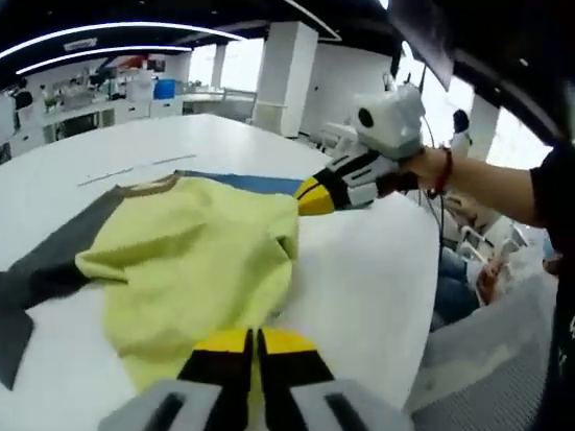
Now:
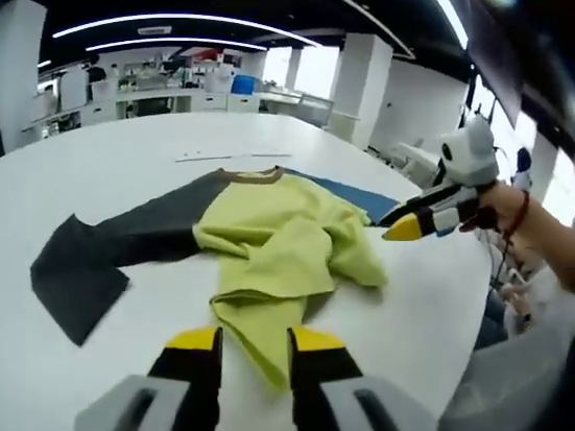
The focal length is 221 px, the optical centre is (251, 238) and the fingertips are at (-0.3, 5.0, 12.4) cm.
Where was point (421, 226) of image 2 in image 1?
[333, 201]
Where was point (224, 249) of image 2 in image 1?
[106, 276]
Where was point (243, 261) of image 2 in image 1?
[124, 285]
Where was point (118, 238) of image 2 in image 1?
[21, 280]
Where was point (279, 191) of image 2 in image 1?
[171, 199]
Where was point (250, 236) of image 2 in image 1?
[131, 256]
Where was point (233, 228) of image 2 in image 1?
[114, 250]
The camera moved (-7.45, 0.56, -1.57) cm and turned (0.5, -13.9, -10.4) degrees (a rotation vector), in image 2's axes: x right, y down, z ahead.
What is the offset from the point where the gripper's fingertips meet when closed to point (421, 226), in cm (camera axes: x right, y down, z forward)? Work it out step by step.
Match in image 1: (333, 201)
Lens distortion: too large to triangulate
Estimated depth ≈ 19.5 cm
Right of the camera ≈ 19.1 cm
Down from the camera ≈ -1.3 cm
Offset = (right, down, depth) - fingertips = (19.1, -1.3, 19.5) - (-0.3, 5.0, 12.4) = (19.4, -6.3, 7.1) cm
Would the fingertips close on that exact spot? no
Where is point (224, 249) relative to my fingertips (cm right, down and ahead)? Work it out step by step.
Match in image 1: (106, 276)
Lens distortion: too large to triangulate
Estimated depth ≈ 23.7 cm
Right of the camera = (x - centre x) × depth / focal length = (224 - 251) × 23.7 / 221 = -2.9 cm
Down from the camera = (y - centre y) × depth / focal length = (249 - 238) × 23.7 / 221 = 1.2 cm
Offset = (right, down, depth) - fingertips = (-2.9, 1.2, 23.7) - (-0.3, 5.0, 12.4) = (-2.6, -3.8, 11.3) cm
Would the fingertips close on that exact spot? no
